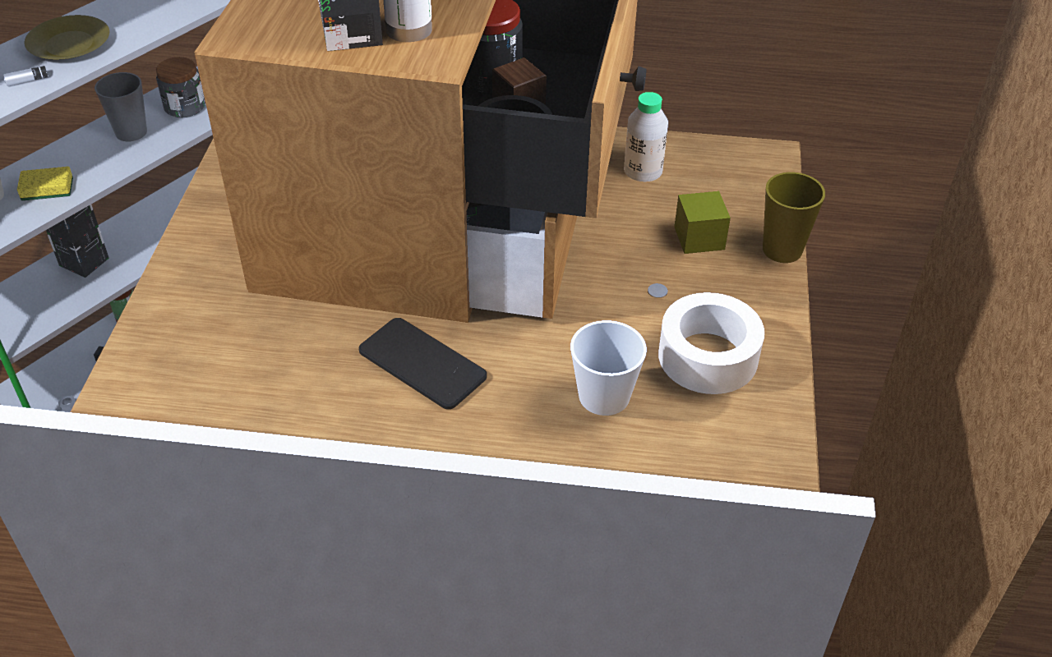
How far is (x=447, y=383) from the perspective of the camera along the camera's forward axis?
1.32 m

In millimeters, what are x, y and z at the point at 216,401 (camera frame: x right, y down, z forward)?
(-344, 81, 1311)

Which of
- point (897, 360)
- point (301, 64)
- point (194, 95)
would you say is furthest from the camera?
point (194, 95)

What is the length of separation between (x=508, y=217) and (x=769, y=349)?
1.158 ft

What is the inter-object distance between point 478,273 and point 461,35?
278mm

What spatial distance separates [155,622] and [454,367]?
1.426 ft

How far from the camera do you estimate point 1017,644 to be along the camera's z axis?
7.035 ft

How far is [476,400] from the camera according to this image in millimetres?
1315

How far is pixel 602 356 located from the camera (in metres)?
1.32

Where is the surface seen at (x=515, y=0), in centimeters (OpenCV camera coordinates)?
(-1.3, -40.4, 145.3)

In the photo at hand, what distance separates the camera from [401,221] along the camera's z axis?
1304 millimetres

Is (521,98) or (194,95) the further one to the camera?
(194,95)

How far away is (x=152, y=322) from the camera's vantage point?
54.98 inches

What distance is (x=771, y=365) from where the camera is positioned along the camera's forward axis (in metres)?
1.36

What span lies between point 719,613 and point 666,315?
0.35 m

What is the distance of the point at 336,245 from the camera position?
1350 millimetres

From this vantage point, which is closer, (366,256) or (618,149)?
(366,256)

